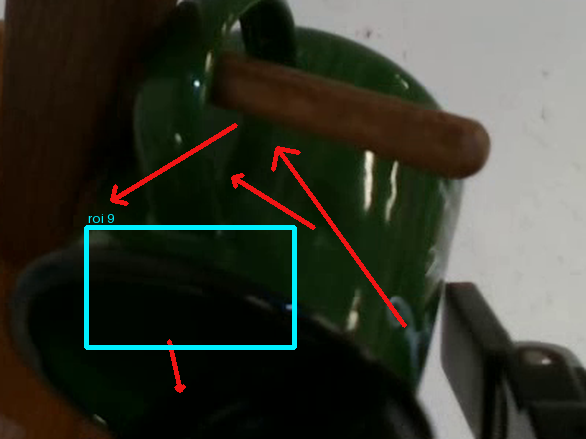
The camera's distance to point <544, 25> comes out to 388 millimetres.
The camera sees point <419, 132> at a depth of 127 millimetres.
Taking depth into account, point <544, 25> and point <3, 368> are 265 millimetres apart.
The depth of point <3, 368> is 257 millimetres.
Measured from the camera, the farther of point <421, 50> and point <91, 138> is point <421, 50>.
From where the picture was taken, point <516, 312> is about 328 millimetres away.
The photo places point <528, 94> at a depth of 370 millimetres.
